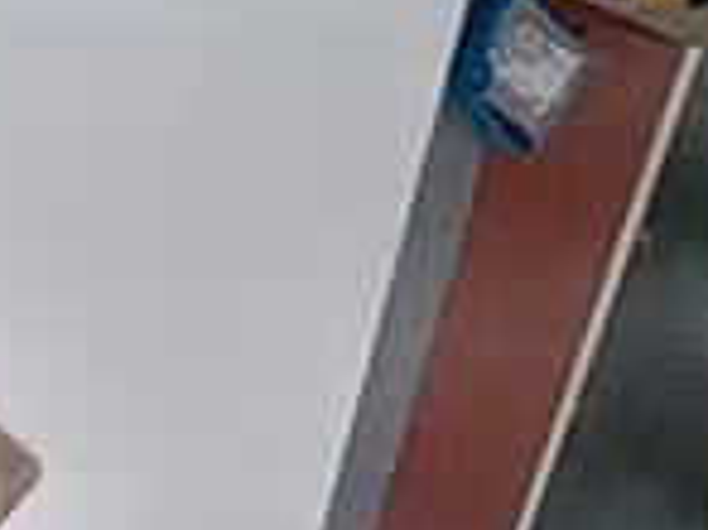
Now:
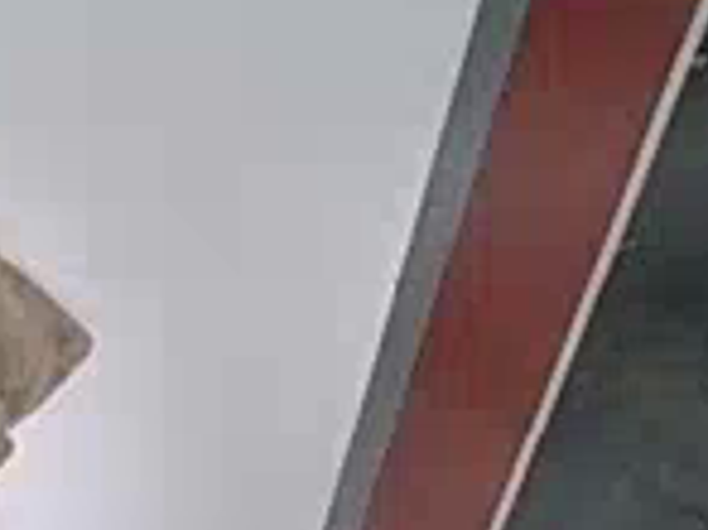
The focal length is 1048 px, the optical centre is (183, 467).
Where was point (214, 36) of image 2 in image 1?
[150, 236]
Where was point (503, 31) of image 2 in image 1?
[455, 207]
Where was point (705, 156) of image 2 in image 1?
[654, 323]
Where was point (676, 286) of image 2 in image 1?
[633, 445]
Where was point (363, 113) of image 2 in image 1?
[301, 304]
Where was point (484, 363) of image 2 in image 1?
[447, 521]
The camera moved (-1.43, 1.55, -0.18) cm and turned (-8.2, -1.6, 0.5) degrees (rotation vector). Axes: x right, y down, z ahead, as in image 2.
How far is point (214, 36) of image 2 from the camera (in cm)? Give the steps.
Same point in image 1: (150, 236)
Lens distortion: small
Corrected for the turn = (150, 236) rotated by (8.2, 1.6, -0.5) degrees = (176, 73)
Parallax in x = 176 - 214 = -38 px
Pixels from centre = 176 - 183 = -7 px
Depth = (focal length * move right - pixels from centre * move ahead) / parallax = (1048 * (-1.43) - (-7) * (-0.18)) / (-38) = (-1498.64 - 1.26) / (-38) = -1499.9 / (-38) = 39.5 cm
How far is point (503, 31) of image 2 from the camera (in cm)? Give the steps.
Same point in image 1: (455, 207)
Lens distortion: small
Corrected for the turn = (455, 207) rotated by (8.2, 1.6, -0.5) degrees = (497, 35)
Parallax in x = 497 - 503 = -6 px, too small to triangulate
Depth ~ 202.3 cm
